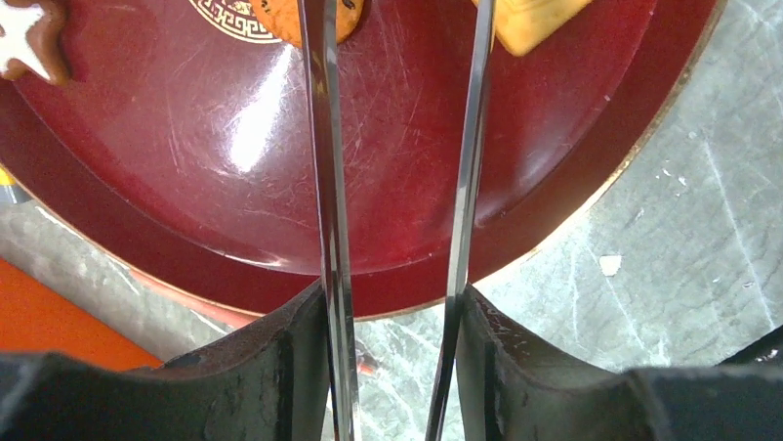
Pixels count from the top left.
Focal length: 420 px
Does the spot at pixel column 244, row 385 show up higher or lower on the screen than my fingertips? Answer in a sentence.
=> In the photo, the spot at pixel column 244, row 385 appears lower than the fingertips.
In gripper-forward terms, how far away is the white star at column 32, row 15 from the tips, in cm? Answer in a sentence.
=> The axial distance from the jaws to the white star at column 32, row 15 is 9.0 centimeters.
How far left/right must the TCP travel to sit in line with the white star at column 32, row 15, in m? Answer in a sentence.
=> The side offset from the fingertips to the white star at column 32, row 15 works out to 0.146 meters to the left.
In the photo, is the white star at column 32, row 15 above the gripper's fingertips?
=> Yes.
